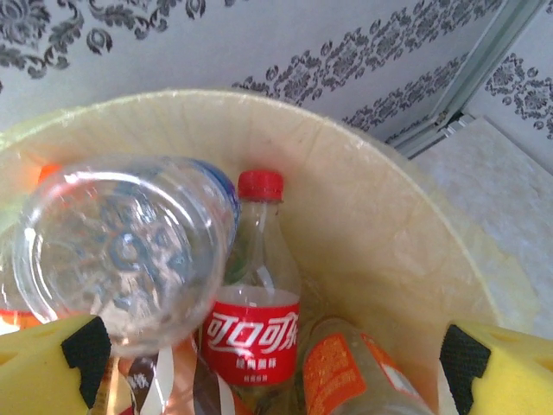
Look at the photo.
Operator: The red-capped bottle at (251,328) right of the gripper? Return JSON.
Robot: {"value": false}
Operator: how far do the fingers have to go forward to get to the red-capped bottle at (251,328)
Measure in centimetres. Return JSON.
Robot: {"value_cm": 7}
